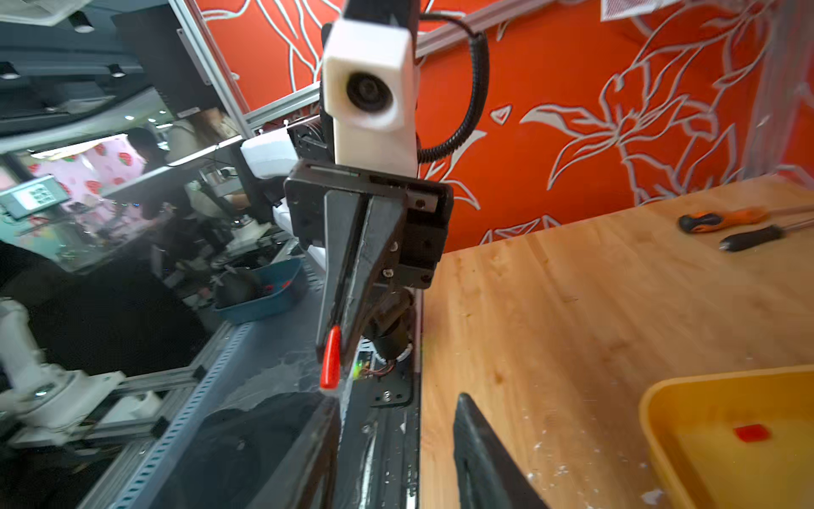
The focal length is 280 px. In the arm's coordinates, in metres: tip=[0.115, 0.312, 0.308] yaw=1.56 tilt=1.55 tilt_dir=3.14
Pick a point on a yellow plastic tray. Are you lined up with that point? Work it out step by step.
Yellow plastic tray: pixel (719, 472)
Where the gripper would land if lowered straight down: below the image
Offset right in the image ≈ 0.231 m
Offset up in the image ≈ 0.087 m
Image right, in the arm's axes = (cos(yaw), sin(yaw)) = (cos(1.56), sin(1.56)) = (0.011, 1.000)
Image up, in the arm's axes = (-sin(yaw), cos(yaw)) = (-1.000, 0.011)
Move = offset right × image right + offset up × image up = 0.231 × (0.011, 1.000) + 0.087 × (-1.000, 0.011) = (-0.084, 0.232) m
Goal = tip + move = (0.115, 0.312) + (-0.084, 0.232) = (0.031, 0.544) m
Distance to move = √((-0.084)² + 0.232²) = 0.247 m
Lined up (within 0.02 m)? 0.247 ≥ 0.02, so no
